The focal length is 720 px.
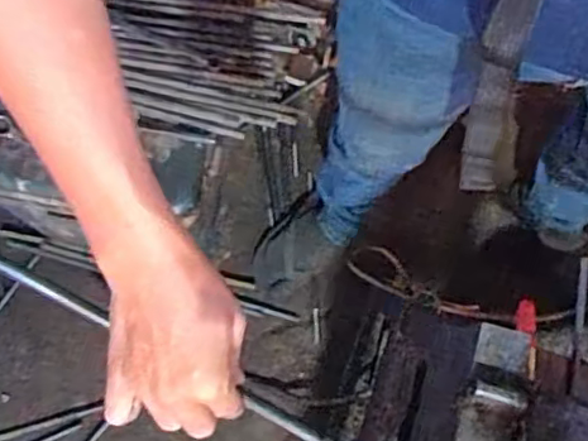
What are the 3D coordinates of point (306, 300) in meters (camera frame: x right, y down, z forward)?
(0.021, 0.139, 1.241)

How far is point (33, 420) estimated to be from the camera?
1.186 meters

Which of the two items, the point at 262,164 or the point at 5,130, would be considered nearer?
the point at 5,130

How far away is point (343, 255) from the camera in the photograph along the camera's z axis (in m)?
1.243

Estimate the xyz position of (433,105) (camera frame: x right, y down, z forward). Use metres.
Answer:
(0.117, -0.097, 0.617)

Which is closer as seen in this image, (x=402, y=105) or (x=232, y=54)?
(x=402, y=105)

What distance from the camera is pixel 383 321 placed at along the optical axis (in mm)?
1228

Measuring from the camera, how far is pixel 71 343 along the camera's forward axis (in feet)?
4.029

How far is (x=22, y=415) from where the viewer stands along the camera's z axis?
117.7cm

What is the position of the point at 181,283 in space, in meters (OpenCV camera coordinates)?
(-0.064, 0.036, 0.402)

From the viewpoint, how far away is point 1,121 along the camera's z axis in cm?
89.5

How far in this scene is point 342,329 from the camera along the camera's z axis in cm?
123.8

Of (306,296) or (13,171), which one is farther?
(306,296)

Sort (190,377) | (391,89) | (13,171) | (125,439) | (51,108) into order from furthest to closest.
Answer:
1. (125,439)
2. (13,171)
3. (391,89)
4. (190,377)
5. (51,108)

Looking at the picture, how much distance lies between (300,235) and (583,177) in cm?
48.5

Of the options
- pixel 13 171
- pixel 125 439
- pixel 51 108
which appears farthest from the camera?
pixel 125 439

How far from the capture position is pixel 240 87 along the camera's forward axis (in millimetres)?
923

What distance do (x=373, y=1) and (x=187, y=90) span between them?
410mm

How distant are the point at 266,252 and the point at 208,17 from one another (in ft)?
1.463

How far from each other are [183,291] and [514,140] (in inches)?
40.71

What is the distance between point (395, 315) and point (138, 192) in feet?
2.984

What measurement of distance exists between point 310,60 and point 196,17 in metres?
0.428

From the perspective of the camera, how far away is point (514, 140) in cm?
131.2
